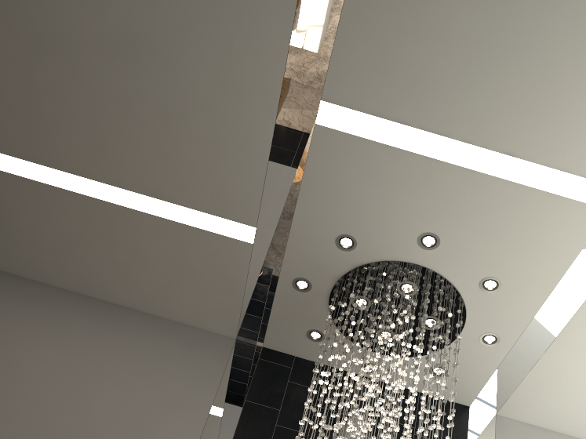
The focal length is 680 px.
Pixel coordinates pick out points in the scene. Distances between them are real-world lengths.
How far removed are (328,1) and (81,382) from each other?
410cm

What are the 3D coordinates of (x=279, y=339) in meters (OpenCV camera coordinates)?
(-0.14, 1.26, 7.05)

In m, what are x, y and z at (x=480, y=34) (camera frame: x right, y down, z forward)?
(1.21, -1.17, 4.68)

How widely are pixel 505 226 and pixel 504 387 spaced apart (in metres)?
2.10

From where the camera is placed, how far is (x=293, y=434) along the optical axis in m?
6.42

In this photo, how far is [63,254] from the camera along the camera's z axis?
6.93m

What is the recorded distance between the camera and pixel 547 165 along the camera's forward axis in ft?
16.8

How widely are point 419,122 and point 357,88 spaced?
0.52m

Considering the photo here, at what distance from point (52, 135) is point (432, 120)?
317 cm

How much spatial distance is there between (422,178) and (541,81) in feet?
3.60

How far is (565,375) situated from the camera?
645 cm

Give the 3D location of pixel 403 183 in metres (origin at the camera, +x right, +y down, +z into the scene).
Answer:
(0.87, -0.27, 5.51)

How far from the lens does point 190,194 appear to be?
6068 mm

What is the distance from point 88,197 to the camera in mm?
6360

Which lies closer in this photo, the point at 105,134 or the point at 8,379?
the point at 105,134

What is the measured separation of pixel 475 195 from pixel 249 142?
1826 millimetres

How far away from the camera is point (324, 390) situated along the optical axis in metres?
5.51

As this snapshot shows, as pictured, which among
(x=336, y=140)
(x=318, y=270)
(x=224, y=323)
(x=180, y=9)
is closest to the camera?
(x=180, y=9)

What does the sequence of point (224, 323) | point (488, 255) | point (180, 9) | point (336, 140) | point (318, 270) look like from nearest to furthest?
point (180, 9) → point (336, 140) → point (488, 255) → point (318, 270) → point (224, 323)

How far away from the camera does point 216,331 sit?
718 centimetres

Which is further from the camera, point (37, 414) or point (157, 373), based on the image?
point (157, 373)

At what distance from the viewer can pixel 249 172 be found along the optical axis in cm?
578

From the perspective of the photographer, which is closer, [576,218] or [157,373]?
[576,218]
